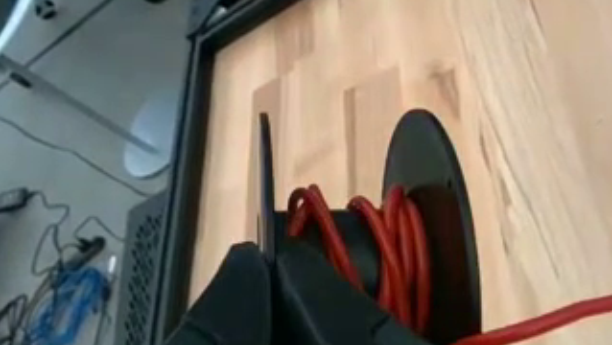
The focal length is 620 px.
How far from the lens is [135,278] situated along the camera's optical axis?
0.81 m

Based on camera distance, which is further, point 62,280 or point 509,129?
point 62,280

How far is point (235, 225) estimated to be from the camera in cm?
45.2

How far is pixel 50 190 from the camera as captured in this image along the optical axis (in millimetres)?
2372

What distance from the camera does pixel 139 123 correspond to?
2147 mm

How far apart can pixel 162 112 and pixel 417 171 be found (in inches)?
79.82

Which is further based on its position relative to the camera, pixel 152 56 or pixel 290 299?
pixel 152 56

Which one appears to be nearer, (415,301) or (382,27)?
(415,301)

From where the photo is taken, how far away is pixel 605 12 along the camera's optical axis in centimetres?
34.7

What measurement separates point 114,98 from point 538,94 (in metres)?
2.28

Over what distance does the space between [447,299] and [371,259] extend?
0.050ft

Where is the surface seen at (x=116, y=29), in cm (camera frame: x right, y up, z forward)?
(-87.4, 65.6, 274.2)

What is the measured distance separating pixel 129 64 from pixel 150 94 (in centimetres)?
31.3

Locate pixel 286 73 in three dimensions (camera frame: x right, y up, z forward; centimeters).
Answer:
(-1.7, 7.9, 49.9)

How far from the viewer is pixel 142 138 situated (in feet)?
6.79

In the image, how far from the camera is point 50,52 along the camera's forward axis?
10.491ft

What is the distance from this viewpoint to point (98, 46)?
9.126 ft

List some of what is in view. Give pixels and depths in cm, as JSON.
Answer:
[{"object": "black spool", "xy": [428, 167], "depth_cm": 13.1}]
